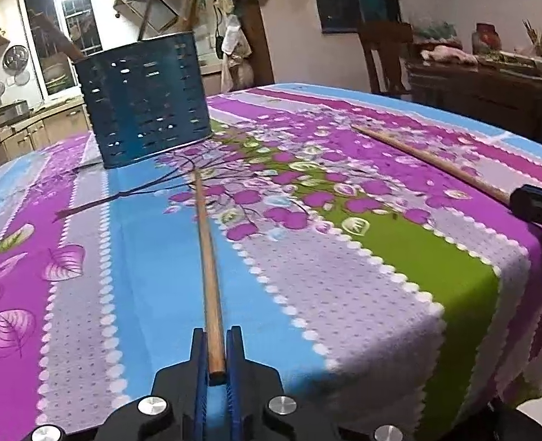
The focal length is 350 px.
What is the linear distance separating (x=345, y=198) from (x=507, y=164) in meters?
0.182

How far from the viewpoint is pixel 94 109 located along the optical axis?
1.162 ft

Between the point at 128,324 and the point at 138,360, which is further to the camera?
the point at 128,324

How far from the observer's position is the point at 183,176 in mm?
317

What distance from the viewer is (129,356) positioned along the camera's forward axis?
0.427 feet

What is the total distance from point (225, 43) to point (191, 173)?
155.8 cm

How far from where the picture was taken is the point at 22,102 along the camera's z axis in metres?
2.305

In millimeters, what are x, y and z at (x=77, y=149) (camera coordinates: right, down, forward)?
(-343, -135, 548)

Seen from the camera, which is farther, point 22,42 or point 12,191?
point 22,42

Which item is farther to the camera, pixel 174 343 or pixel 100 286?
pixel 100 286

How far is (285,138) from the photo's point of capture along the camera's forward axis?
383 millimetres

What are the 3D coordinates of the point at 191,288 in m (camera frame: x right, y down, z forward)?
(-0.039, 0.034, 0.168)

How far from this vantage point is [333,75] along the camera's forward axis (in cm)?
181.4

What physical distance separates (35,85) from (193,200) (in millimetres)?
3552

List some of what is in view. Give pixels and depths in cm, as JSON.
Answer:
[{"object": "blue perforated utensil holder", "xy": [149, 100], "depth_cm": 37.2}]

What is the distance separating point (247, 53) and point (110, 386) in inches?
67.74

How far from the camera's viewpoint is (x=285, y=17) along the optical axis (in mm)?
1550

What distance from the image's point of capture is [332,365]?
0.120m
